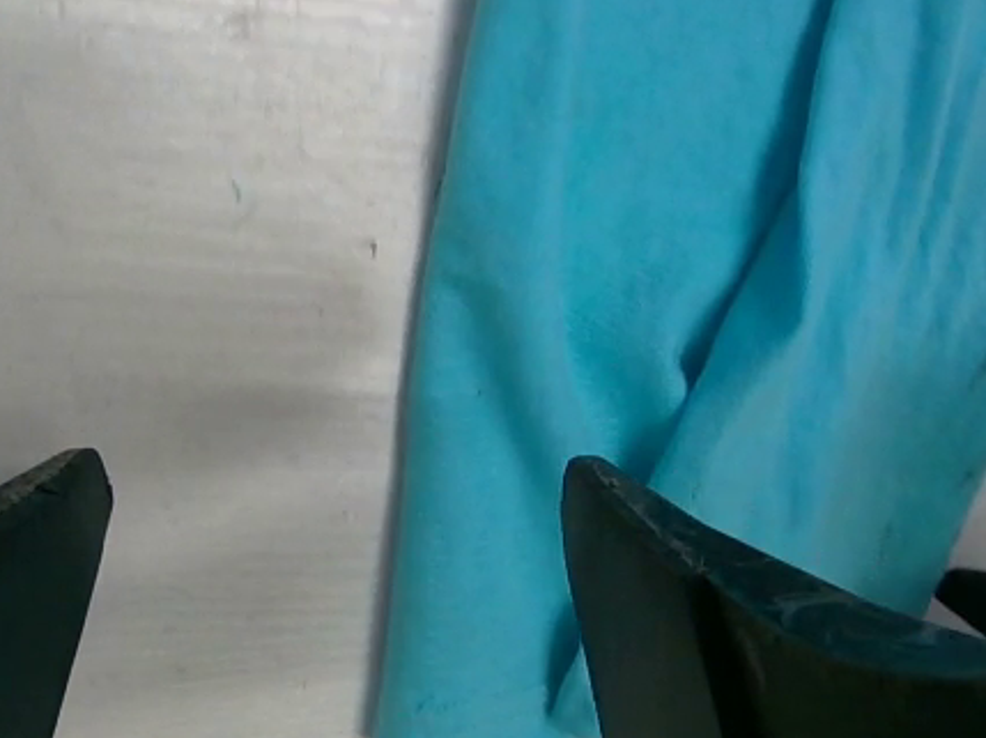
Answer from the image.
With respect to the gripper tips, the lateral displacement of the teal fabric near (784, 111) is 9.6 centimetres right.
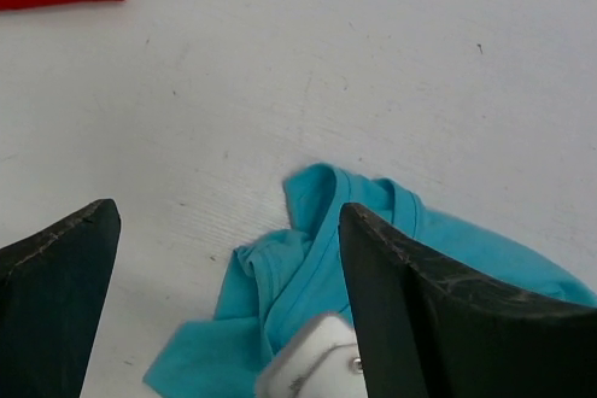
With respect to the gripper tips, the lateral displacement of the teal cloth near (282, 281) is 3.3 centimetres right.
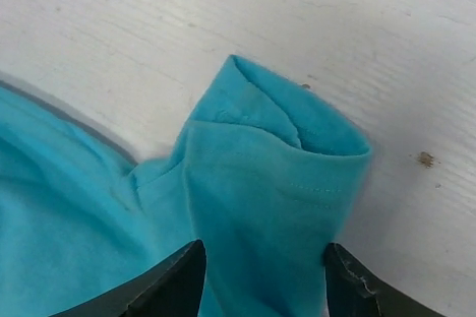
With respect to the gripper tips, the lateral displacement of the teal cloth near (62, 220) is 9.7 centimetres left.
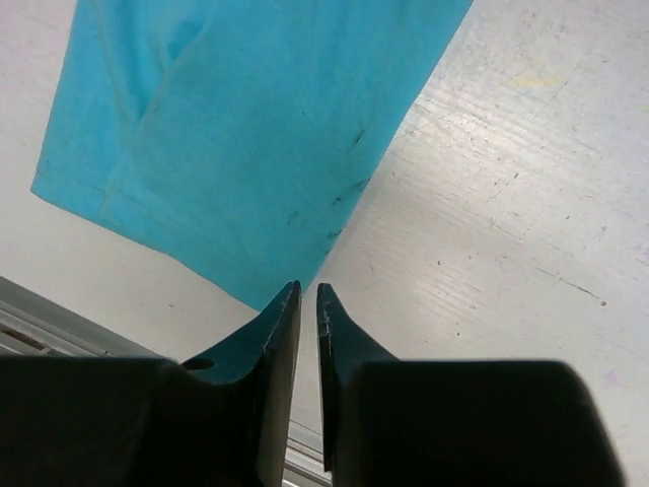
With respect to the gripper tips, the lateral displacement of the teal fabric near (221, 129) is 4.5 centimetres left.
